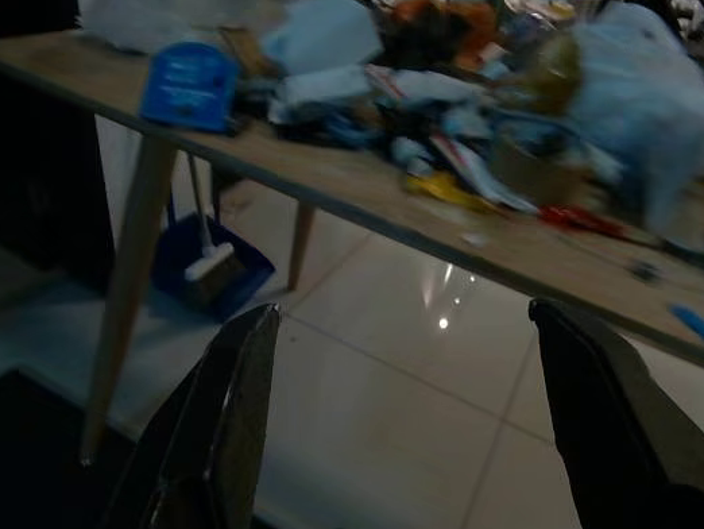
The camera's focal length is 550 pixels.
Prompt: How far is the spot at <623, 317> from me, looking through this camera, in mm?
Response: About 327 millimetres.

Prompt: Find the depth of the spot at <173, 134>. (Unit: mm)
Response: 473 millimetres or so.

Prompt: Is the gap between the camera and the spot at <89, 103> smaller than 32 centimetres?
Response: no

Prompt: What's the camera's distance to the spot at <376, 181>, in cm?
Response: Approximately 43.7 centimetres.

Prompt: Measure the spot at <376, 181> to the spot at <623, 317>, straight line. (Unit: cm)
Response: roughly 20.6 centimetres

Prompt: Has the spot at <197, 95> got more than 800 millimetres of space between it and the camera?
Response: no

